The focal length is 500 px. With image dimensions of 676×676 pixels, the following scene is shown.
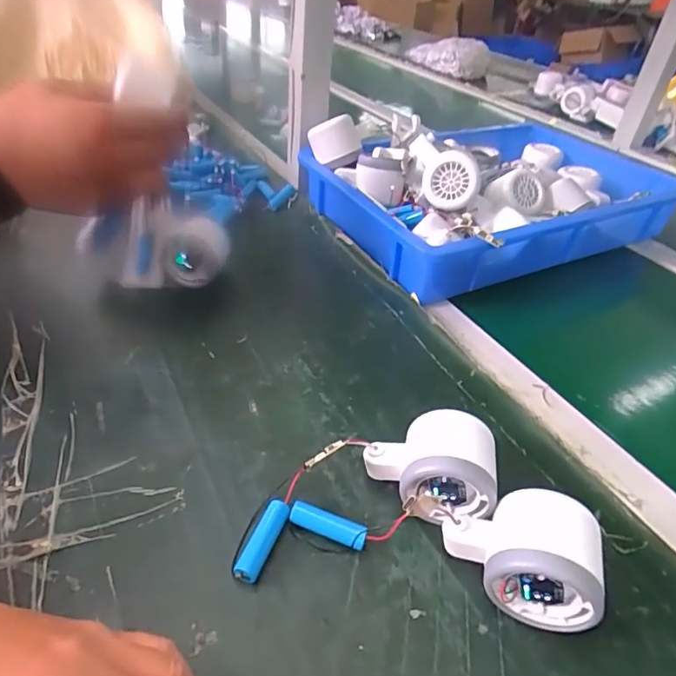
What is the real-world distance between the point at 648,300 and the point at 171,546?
68.9 centimetres

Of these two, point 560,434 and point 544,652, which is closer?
point 544,652

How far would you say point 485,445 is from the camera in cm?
32.9

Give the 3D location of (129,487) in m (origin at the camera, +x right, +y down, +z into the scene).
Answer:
(-0.141, 0.101, 0.333)

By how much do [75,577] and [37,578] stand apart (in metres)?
0.021

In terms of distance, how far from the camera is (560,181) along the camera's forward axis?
0.598m

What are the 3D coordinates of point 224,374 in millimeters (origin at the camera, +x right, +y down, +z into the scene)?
(-96, 31, 419)

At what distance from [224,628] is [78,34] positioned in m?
1.033

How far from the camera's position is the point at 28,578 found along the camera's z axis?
0.285 meters

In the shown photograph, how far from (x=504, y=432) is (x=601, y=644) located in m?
0.150

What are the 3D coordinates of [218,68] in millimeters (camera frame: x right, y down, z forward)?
(-446, -1006, 1818)

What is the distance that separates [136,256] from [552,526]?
1.405 ft

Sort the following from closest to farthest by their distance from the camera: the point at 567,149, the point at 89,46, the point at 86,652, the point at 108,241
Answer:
1. the point at 86,652
2. the point at 108,241
3. the point at 567,149
4. the point at 89,46

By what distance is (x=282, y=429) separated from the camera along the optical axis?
38.1cm

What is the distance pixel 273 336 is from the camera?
461 mm

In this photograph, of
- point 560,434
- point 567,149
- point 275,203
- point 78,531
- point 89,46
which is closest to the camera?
point 78,531

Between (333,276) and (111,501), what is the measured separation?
0.308m

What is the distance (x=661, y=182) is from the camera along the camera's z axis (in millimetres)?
633

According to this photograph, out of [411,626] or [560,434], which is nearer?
[411,626]

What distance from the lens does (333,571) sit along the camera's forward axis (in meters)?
0.302

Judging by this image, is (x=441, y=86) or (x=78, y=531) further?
(x=441, y=86)

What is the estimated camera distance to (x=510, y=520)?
299mm

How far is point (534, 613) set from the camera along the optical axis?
0.285m
